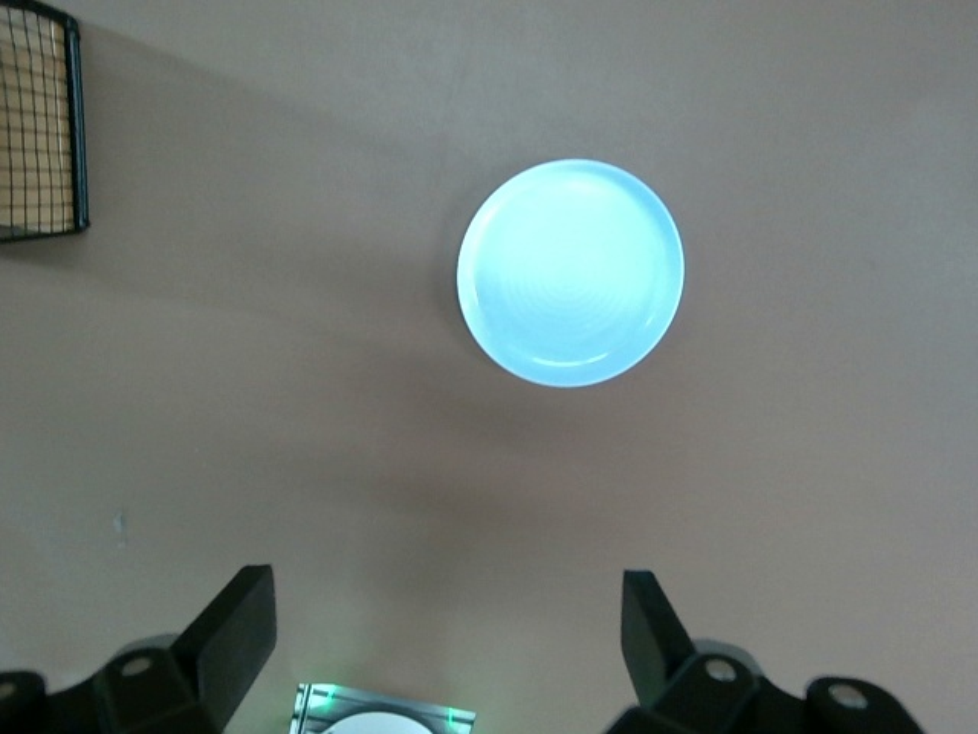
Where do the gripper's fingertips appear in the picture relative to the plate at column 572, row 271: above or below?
below

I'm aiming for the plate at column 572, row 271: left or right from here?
right

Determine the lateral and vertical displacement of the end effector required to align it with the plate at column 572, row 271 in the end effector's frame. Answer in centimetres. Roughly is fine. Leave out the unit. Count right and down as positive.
[8, -10]

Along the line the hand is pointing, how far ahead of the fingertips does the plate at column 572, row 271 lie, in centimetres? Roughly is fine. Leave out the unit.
35

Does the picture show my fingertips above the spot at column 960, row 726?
yes

